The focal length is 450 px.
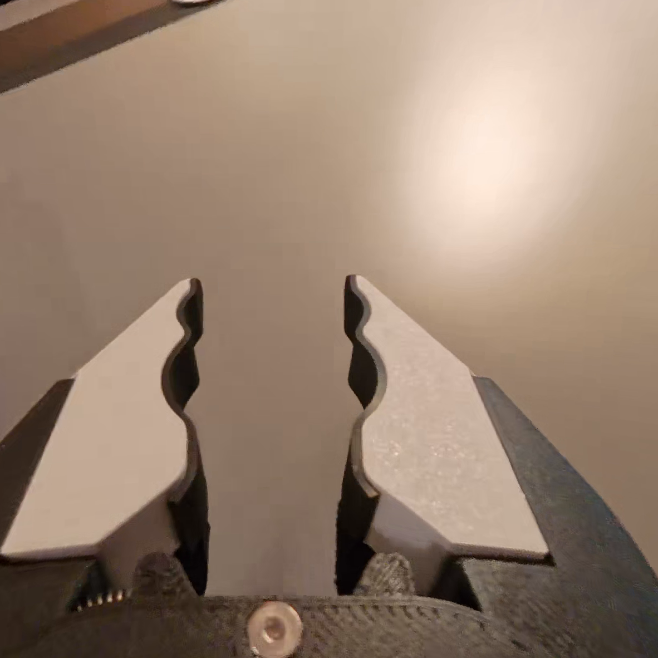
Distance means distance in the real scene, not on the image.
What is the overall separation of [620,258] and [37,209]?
0.329 meters

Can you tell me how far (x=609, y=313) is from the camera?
8.19 inches

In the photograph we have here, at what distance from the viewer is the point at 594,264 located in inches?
8.72

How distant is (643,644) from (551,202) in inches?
8.81

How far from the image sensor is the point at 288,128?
0.965 feet

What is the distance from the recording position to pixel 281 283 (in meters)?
0.228

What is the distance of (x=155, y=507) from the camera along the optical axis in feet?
0.214

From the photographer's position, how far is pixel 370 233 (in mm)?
241

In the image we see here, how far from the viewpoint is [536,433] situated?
0.281 ft

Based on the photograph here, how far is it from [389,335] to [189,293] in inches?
2.16

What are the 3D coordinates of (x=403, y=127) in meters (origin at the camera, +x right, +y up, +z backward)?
(0.043, 0.125, -0.284)

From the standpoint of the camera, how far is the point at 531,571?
64mm

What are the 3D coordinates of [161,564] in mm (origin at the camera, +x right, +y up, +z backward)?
(-23, -32, -58)

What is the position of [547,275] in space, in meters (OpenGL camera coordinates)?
(0.097, 0.025, -0.220)

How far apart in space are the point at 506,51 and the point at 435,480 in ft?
1.101

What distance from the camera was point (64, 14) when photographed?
42.0 centimetres
